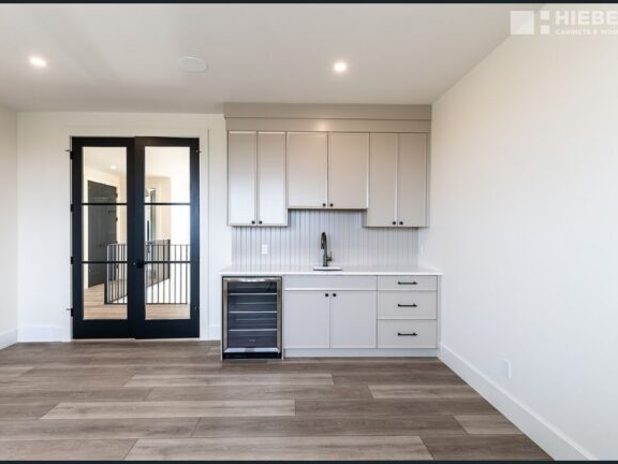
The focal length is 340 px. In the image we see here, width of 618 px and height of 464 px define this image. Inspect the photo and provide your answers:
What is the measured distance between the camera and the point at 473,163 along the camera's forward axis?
110 inches

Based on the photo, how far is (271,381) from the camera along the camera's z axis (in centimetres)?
288

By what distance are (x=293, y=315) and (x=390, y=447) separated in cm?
160

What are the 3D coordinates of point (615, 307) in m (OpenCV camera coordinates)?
(1.40, 0.35, 1.57)

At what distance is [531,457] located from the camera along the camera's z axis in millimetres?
1954

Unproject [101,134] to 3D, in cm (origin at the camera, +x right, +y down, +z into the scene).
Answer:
(-238, -111, 390)

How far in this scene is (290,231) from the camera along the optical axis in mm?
3974

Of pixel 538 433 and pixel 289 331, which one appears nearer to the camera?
pixel 538 433

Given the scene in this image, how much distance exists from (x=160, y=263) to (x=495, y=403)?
351 cm

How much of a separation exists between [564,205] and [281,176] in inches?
99.3

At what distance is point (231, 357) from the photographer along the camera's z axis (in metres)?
3.39

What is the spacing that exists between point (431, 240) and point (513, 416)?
5.91 feet

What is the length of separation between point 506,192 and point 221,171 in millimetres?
2907

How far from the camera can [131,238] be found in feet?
12.9

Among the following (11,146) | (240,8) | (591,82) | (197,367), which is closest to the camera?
(591,82)

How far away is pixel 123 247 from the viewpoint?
3.94 m

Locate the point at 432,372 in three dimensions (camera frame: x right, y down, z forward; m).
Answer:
(1.12, 1.27, 3.09)

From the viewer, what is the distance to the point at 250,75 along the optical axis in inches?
115

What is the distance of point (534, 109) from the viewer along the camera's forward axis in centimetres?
209

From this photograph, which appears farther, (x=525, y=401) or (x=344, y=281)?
(x=344, y=281)

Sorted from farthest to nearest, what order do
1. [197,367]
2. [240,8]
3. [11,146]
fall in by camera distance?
[11,146] > [197,367] > [240,8]

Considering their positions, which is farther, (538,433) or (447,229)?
(447,229)

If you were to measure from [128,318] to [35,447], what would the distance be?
1982mm
